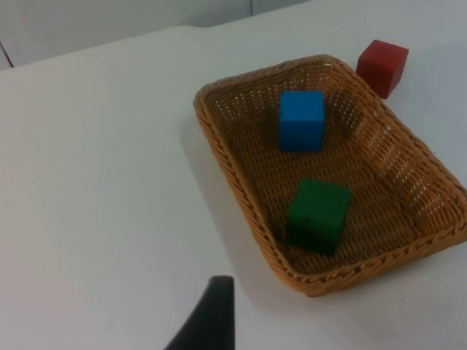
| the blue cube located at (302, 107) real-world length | 6.9 centimetres |
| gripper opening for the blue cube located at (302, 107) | 4.7 centimetres |
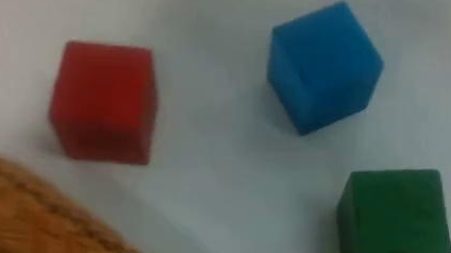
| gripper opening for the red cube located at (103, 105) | 6.0 centimetres |
